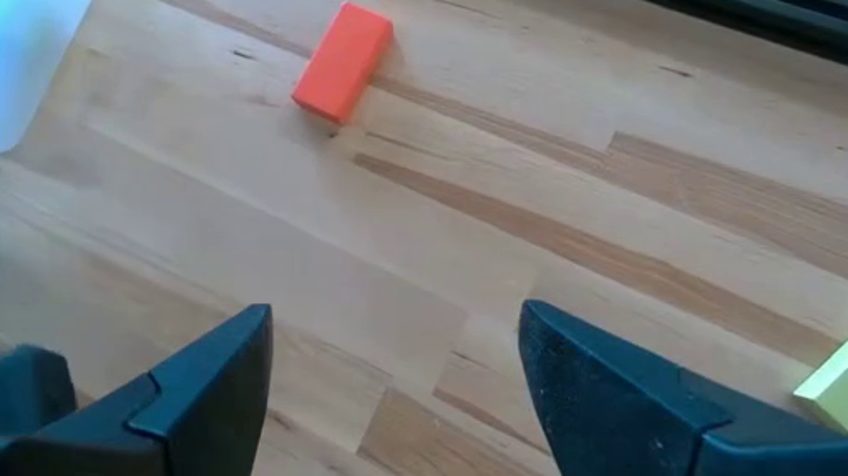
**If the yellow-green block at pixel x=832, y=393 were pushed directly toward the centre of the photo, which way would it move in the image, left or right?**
left

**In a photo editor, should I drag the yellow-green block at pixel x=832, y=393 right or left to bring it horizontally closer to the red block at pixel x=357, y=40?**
left

